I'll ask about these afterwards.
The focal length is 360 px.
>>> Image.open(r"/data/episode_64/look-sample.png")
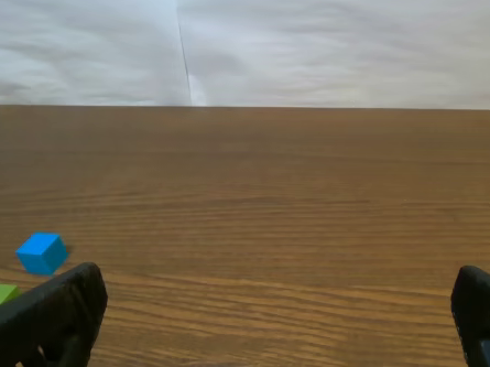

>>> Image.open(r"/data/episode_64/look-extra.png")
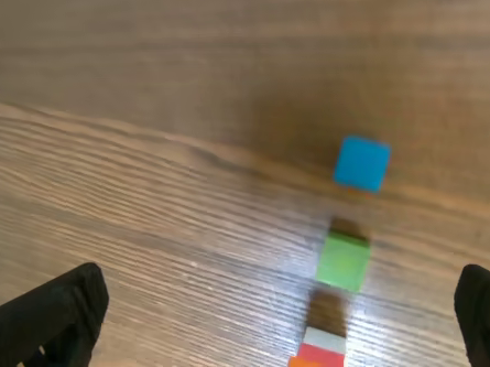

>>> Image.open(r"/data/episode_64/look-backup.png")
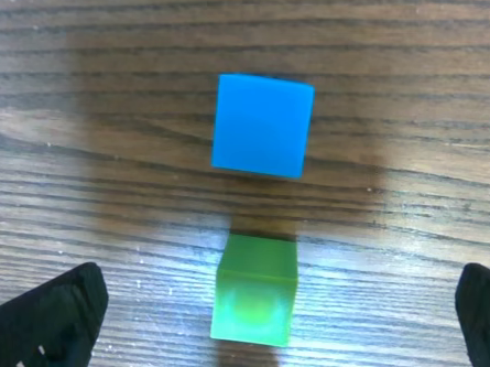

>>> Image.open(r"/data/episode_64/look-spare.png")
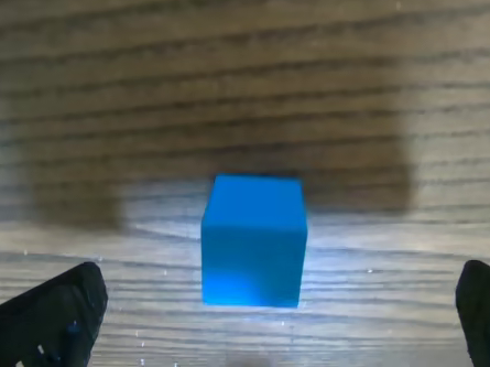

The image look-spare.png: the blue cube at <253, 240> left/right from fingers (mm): left by 6
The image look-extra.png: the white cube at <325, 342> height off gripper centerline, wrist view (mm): down by 117
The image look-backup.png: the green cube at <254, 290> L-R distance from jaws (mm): left by 7
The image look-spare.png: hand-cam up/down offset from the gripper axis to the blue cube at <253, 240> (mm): up by 17
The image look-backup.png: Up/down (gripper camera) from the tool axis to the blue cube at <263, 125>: up
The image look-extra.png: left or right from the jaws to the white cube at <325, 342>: right
